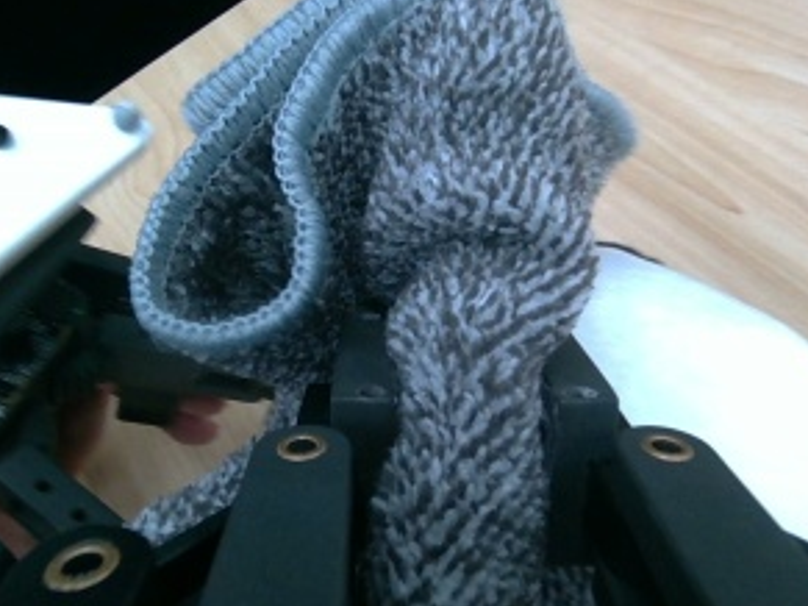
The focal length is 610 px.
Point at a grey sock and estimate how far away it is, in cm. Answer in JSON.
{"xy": [423, 204], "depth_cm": 7.9}
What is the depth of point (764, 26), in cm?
27.1
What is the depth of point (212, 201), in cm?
9.1
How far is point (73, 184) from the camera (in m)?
0.110
